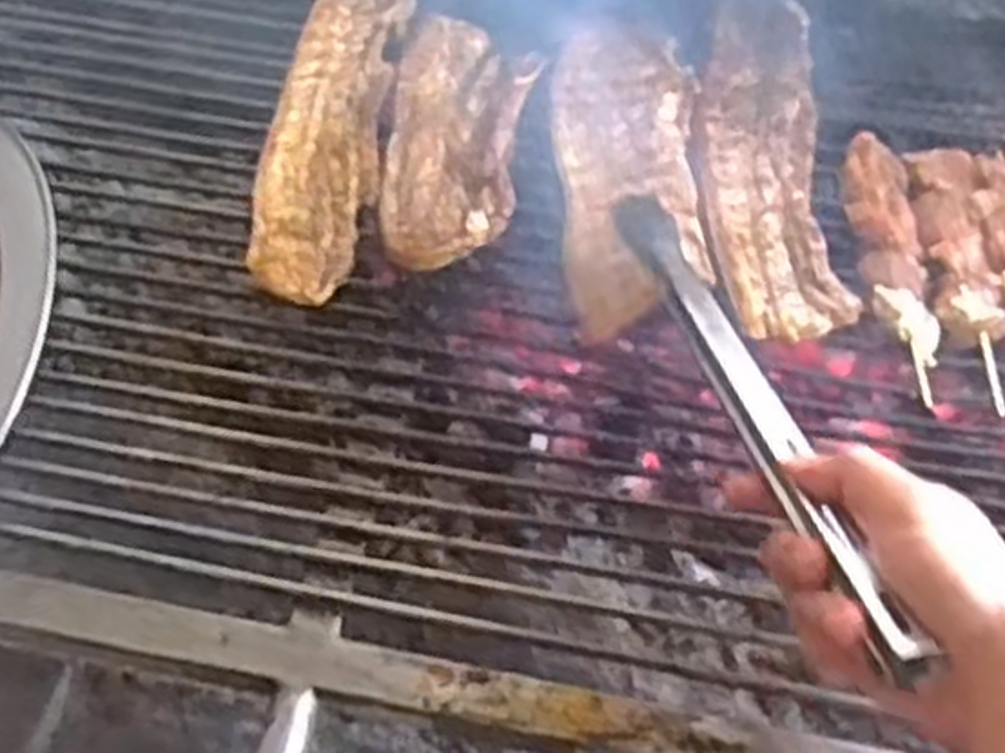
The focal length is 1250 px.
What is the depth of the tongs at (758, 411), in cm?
60.3
